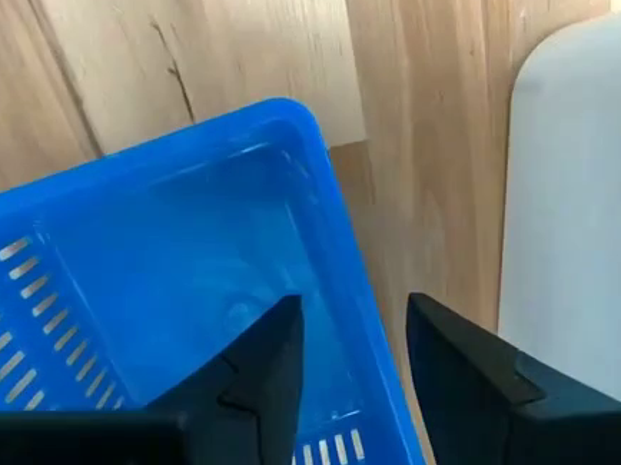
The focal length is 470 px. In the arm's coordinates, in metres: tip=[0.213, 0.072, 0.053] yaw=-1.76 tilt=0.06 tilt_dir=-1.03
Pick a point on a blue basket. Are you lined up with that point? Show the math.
Blue basket: pixel (47, 299)
Going straight down, the gripper lands at: (333, 229)
Gap right in the picture ≈ -0.101 m
Gap up in the picture ≈ -0.020 m
Picture right, in the arm's axes = (cos(yaw), sin(yaw)) = (cos(-1.76), sin(-1.76)) = (-0.188, -0.982)
Picture up, in the arm's axes = (-sin(yaw), cos(yaw)) = (0.982, -0.188)
Move = gap right × picture right + gap up × picture up = -0.101 × (-0.188, -0.982) + (-0.020) × (0.982, -0.188) = (-0.001, 0.103) m
Goal = tip + move = (0.213, 0.072) + (-0.001, 0.103) = (0.212, 0.175) m
Distance to move = √((-0.001)² + 0.103²) = 0.103 m
Lined up (within 0.02 m)? 0.103 ≥ 0.02, so no
